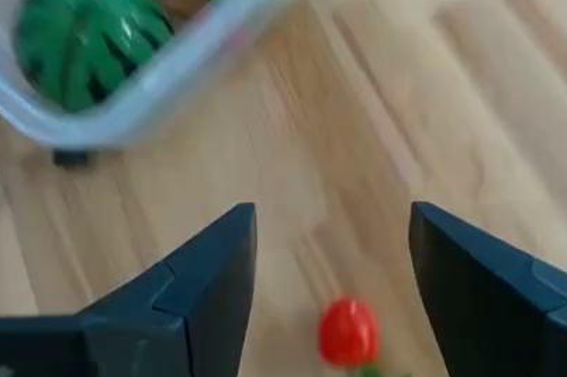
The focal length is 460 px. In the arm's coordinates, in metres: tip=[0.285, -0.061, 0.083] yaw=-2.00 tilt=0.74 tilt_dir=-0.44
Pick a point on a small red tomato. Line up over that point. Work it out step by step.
Small red tomato: at (348, 327)
Spot straight below the gripper: (318, 268)
Gap right in the image ≈ 0.010 m
Gap up in the image ≈ -0.024 m
Image right, in the arm's axes = (cos(yaw), sin(yaw)) = (cos(-2.00), sin(-2.00)) = (-0.416, -0.909)
Image up, in the arm's axes = (-sin(yaw), cos(yaw)) = (0.909, -0.416)
Move = gap right × image right + gap up × image up = 0.010 × (-0.416, -0.909) + (-0.024) × (0.909, -0.416) = (-0.026, 0.001) m
New position = tip + move = (0.285, -0.061) + (-0.026, 0.001) = (0.259, -0.060) m
Distance to move = √((-0.026)² + 0.001²) = 0.026 m
Lined up before the move (within 0.02 m)? 0.026 ≥ 0.02, so no
